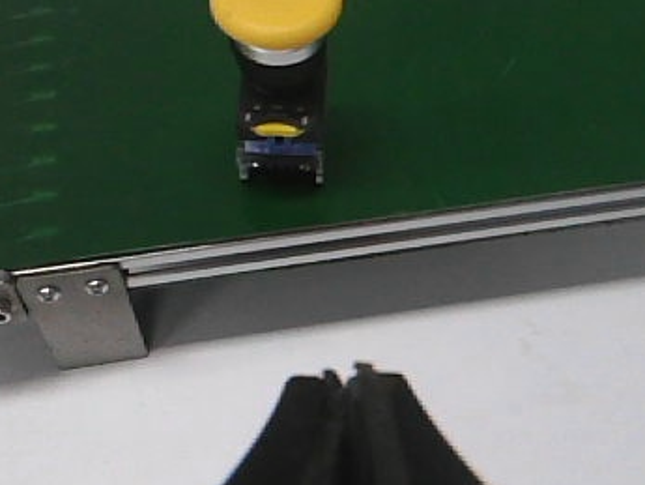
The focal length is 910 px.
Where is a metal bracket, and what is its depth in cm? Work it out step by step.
Pixel: (77, 304)
Edge pixels: (33, 321), (131, 306)
Size in the image = sqrt((131 - 33)^2 + (321 - 306)^2) = 99 px
Physical size ≈ 3.4 cm
Depth = focal length * physical size / size in the image = 910 * 3.4 / 99 = 31.3 cm
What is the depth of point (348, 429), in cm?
11.0
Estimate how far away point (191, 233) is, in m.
0.308
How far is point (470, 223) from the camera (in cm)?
32.2
